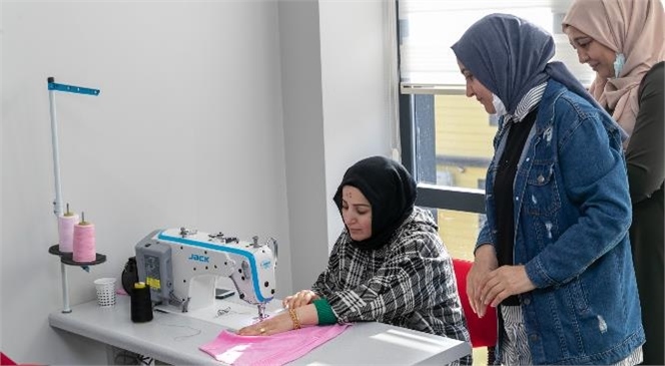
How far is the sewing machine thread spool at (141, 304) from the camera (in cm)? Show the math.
Opposite edges: (140, 281), (142, 323)
Real size: about 11.6 cm
Size in pixels = sqrt((142 - 140)^2 + (323 - 281)^2) = 42 px
Focal length: about 930 px
Distance = focal length * real size / size in pixels = 930 * 11.6 / 42 = 256.9 cm
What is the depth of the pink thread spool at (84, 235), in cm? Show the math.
Opposite edges: (82, 212), (82, 264)
Real size: about 14.8 cm
Size in pixels = 264 - 212 = 52 px
Distance = focal length * real size / size in pixels = 930 * 14.8 / 52 = 264.7 cm
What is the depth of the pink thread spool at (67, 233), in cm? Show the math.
Opposite edges: (70, 214), (68, 253)
Real size: about 11.2 cm
Size in pixels = sqrt((70 - 68)^2 + (253 - 214)^2) = 39 px
Distance = focal length * real size / size in pixels = 930 * 11.2 / 39 = 267.1 cm
